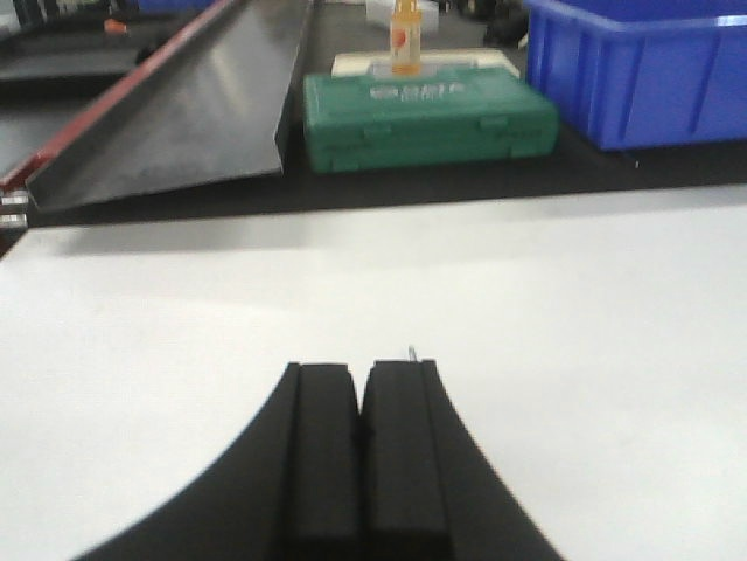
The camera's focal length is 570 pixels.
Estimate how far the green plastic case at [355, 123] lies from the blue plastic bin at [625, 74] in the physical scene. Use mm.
356 millimeters
